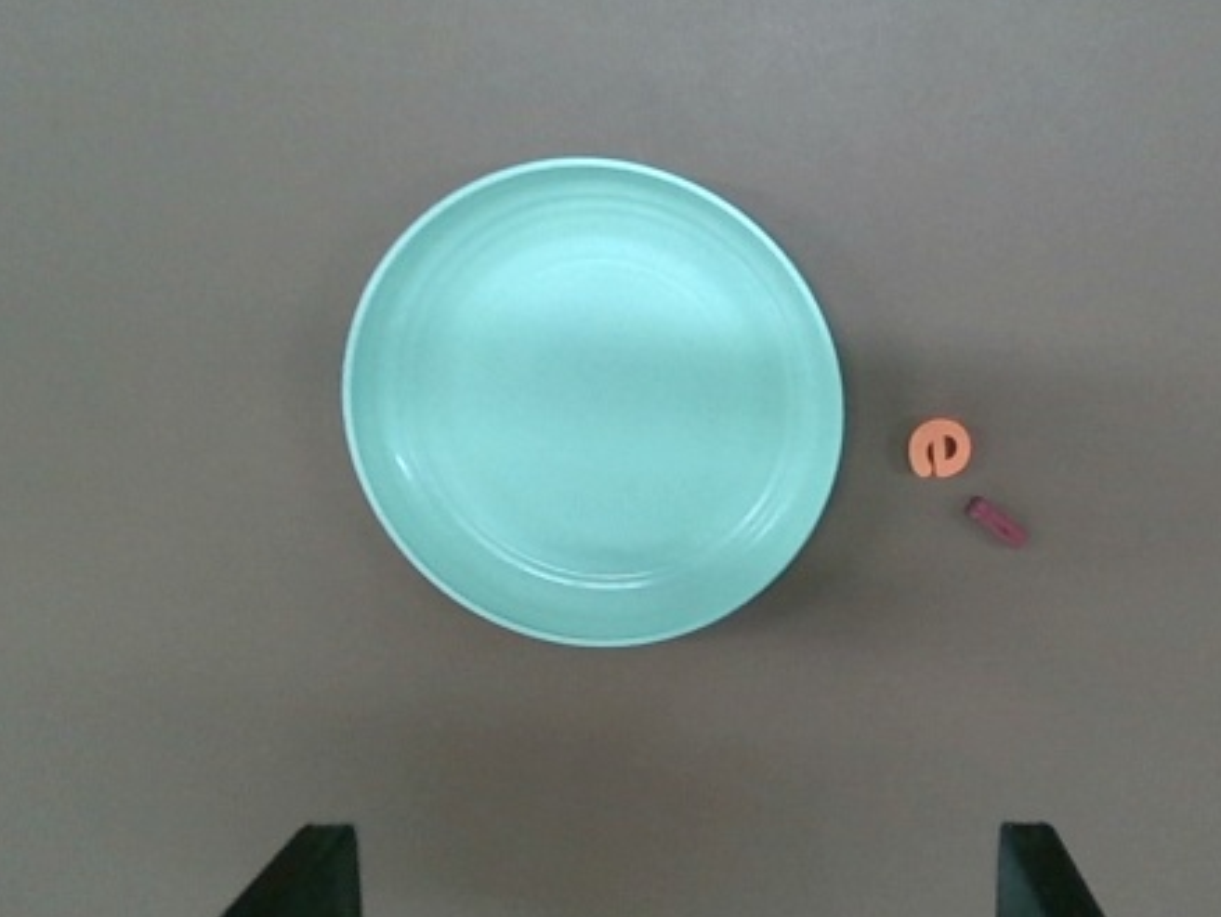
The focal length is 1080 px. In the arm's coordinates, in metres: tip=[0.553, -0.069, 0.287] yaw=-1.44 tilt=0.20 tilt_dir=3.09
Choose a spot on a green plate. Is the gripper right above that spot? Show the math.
Green plate: pixel (595, 399)
Spot straight below the gripper: (749, 392)
Error right in the picture ≈ -0.064 m
Error up in the picture ≈ -0.002 m
Picture right, in the arm's axes = (cos(yaw), sin(yaw)) = (cos(-1.44), sin(-1.44)) = (0.130, -0.991)
Picture up, in the arm's axes = (-sin(yaw), cos(yaw)) = (0.991, 0.130)
Move = error right × picture right + error up × picture up = -0.064 × (0.130, -0.991) + (-0.002) × (0.991, 0.130) = (-0.010, 0.063) m
Target = tip + move = (0.553, -0.069) + (-0.010, 0.063) = (0.543, -0.006) m
Distance to move = √((-0.010)² + 0.063²) = 0.064 m
Lined up (within 0.02 m)? 0.064 ≥ 0.02, so no
